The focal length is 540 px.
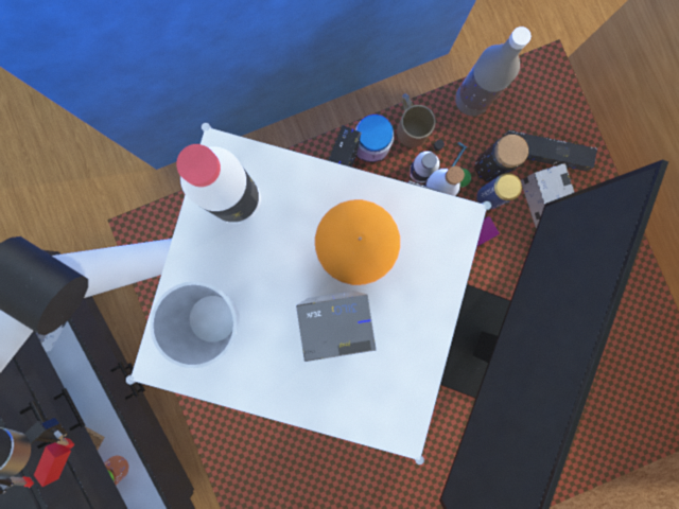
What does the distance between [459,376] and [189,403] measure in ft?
1.87

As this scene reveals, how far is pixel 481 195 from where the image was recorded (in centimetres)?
112.8

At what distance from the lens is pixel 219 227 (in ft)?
1.85

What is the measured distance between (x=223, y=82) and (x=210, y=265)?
0.95 metres

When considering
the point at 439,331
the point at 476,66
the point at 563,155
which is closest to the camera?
the point at 439,331

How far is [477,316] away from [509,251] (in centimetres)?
15.7

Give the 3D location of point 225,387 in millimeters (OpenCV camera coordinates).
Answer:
(-117, 137, 556)

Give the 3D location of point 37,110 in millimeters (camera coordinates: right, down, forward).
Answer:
(-1028, -489, 1838)

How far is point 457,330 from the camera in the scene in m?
1.14

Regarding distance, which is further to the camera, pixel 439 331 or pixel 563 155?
pixel 563 155

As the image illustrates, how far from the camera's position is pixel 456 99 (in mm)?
1167

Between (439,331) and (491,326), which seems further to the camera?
(491,326)

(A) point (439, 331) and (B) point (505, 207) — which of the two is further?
(B) point (505, 207)

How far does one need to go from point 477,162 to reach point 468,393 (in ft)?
1.60

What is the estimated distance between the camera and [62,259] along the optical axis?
575mm

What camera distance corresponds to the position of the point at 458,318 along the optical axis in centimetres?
114.2

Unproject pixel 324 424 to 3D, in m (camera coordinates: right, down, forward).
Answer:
(-0.016, 0.175, 0.555)

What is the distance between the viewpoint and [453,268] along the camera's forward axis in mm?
567

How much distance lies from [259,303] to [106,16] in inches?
27.13

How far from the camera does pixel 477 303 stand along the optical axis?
1145mm

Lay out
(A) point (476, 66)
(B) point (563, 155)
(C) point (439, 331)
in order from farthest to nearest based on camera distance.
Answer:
1. (B) point (563, 155)
2. (A) point (476, 66)
3. (C) point (439, 331)

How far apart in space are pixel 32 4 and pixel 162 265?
464 millimetres

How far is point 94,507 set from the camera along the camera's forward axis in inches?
48.32
